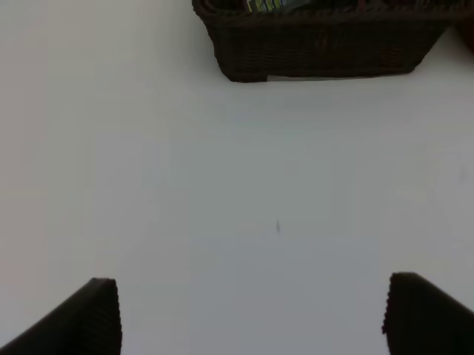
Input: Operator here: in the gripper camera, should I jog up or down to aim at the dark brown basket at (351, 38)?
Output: Up.
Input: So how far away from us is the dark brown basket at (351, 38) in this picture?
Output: Approximately 0.482 metres.
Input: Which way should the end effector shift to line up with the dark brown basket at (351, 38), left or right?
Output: Right.
